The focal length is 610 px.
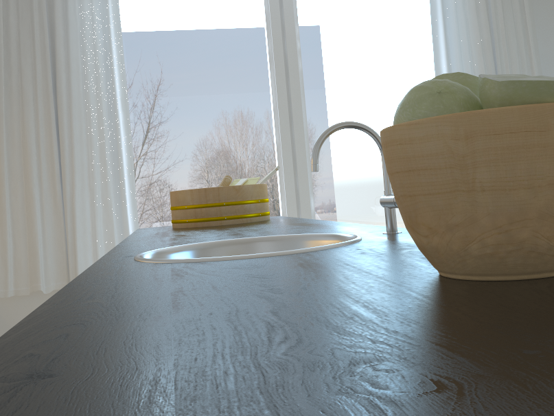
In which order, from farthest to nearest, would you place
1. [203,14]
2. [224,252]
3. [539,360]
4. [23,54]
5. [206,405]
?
[203,14], [23,54], [224,252], [539,360], [206,405]

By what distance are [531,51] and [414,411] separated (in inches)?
164

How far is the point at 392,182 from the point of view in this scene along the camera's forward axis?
0.57 metres

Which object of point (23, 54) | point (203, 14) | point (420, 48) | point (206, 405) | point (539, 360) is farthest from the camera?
point (420, 48)

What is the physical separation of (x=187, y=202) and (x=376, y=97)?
6.80 ft

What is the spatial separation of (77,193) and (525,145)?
10.4 feet

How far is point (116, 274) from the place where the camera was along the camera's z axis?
828 mm

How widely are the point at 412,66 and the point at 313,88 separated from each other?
0.69 m

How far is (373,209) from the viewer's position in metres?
3.89

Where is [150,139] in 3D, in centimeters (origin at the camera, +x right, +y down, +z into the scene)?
(-76, -42, 364)

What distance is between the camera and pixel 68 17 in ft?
11.1

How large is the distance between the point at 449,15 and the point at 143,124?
206 centimetres

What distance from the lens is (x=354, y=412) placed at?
0.24m

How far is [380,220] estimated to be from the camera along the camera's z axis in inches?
153

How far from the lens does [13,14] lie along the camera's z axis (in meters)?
3.36

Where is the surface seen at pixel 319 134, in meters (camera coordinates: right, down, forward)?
(0.27, -0.47, 3.83)

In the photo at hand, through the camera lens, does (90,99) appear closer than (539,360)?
No

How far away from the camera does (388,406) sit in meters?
0.25

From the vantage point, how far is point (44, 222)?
336cm

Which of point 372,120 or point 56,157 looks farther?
point 372,120

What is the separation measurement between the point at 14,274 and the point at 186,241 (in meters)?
2.31

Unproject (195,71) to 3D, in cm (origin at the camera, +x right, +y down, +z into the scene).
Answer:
(-50, -84, 368)

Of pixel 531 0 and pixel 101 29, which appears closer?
pixel 101 29
